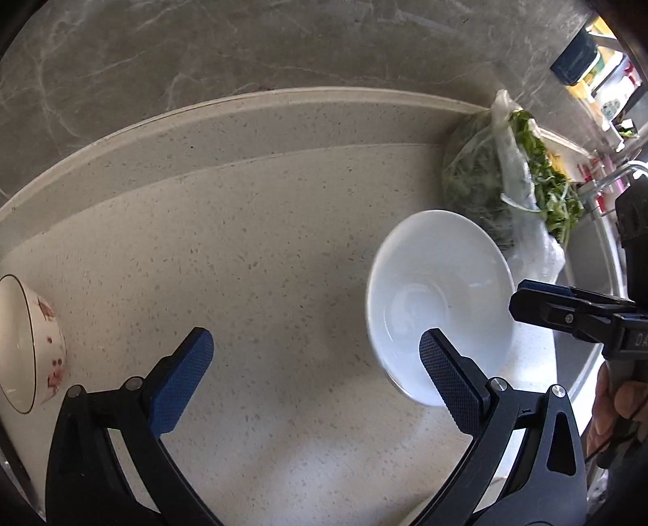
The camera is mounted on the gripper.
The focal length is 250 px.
Operator: In this picture, how far from the camera is the spot at pixel column 233, row 324?
1) 0.172 m 2) 0.312 m 3) 0.095 m
Robot: 1
Operator: Where along the depth axis is the spot at pixel column 343, row 181, counting from the camera?
1) 0.132 m 2) 0.372 m 3) 0.221 m
Robot: 3
Operator: Using depth, how far is the spot at pixel column 478, row 327 from the spot at pixel column 233, row 324?
1) 0.111 m 2) 0.185 m 3) 0.040 m 4) 0.066 m
Robot: 2
Operator: Quick one: the spot at pixel column 224, row 342 or the spot at pixel column 524, row 342, which is farther out from the camera?
1) the spot at pixel column 524, row 342 2) the spot at pixel column 224, row 342
Robot: 1
Operator: I want to know how far the spot at pixel column 478, row 327 is from the camera.
1) 0.092 m 2) 0.160 m 3) 0.053 m
Robot: 2
